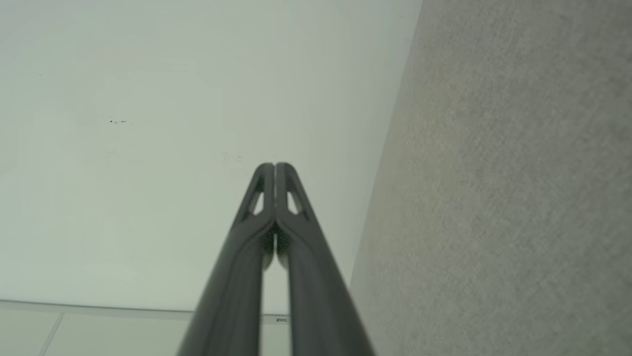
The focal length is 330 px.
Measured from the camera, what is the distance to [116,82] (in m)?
0.542

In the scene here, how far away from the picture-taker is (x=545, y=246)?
17.9 centimetres

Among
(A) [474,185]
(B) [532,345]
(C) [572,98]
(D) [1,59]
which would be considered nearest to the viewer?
(C) [572,98]

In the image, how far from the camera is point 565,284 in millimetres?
169

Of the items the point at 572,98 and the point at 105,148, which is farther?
the point at 105,148

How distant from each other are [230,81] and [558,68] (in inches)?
19.83

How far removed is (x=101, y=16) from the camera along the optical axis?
472mm

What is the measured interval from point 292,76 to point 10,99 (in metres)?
0.560

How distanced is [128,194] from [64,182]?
150mm

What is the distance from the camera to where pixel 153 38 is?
1.656ft

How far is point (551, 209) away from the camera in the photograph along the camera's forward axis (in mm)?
174

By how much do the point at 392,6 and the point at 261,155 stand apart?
1.203 feet

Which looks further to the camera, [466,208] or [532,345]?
[466,208]

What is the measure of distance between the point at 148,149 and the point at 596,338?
0.690 m

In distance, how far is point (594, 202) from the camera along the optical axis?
0.152 metres

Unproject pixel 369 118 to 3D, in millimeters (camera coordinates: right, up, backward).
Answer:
(103, 117, -641)

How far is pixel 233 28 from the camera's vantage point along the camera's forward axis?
0.510 metres

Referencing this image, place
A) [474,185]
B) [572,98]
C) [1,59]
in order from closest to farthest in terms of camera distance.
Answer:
[572,98] → [474,185] → [1,59]

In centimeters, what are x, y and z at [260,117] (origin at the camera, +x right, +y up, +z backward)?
(-11.0, 12.0, -62.0)

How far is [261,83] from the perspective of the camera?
1.888ft

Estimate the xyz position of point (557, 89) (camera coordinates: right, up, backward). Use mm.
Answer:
(118, 44, -167)

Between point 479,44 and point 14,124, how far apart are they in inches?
31.81

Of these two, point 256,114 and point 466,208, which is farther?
point 256,114
